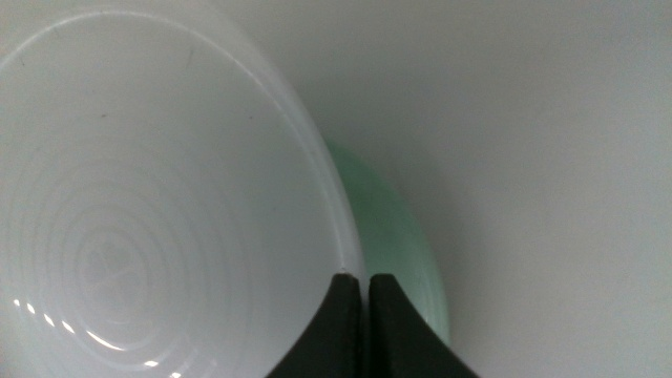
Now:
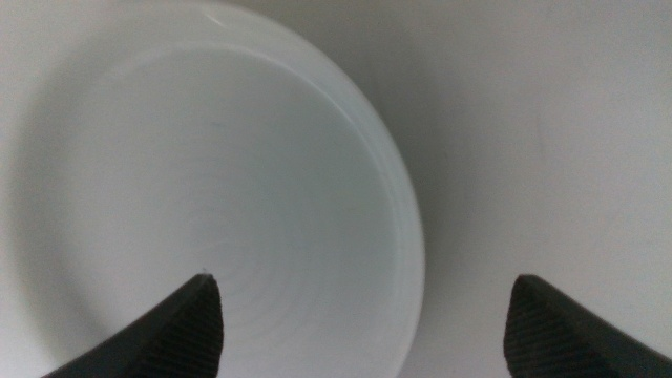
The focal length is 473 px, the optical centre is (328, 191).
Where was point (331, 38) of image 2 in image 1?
[350, 147]
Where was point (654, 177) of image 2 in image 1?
[638, 254]
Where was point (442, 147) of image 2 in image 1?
[449, 233]
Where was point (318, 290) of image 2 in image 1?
hidden
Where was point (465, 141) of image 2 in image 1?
[469, 227]
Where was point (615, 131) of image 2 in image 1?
[598, 215]
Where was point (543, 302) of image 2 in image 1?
on the gripper
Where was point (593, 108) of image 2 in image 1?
[576, 196]
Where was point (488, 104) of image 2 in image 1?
[485, 196]
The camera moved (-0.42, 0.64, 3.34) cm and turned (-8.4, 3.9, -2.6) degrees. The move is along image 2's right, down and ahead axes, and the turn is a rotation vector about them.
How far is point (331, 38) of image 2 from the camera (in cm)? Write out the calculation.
Match in image 1: (350, 147)
Lens distortion: small
Without the rotation = (350, 147) rotated by (8.4, -3.9, 2.6) degrees = (322, 76)
Shift in y = 76 − 38 = 38 px
Pixels from centre = 76 − 191 = -115 px
Depth = (focal length × move down − pixels from centre × move ahead) / shift = (473 × 0.64 − (-115) × 3.34) / 38 = (302.72 − (-384.1)) / 38 = 686.82 / 38 = 18.1 cm
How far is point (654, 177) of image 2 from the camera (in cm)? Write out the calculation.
Match in image 1: (638, 254)
Lens distortion: small
Without the rotation = (638, 254) rotated by (8.4, -3.9, 2.6) degrees = (590, 196)
Shift in x = 590 − 654 = -64 px
Pixels from centre = 590 − 328 = 262 px
Depth = (focal length × move right − pixels from centre × move ahead) / shift = (473 × (-0.42) − 262 × 3.34) / (-64) = (-198.66 − 875.08) / (-64) = -1073.74 / (-64) = 16.8 cm
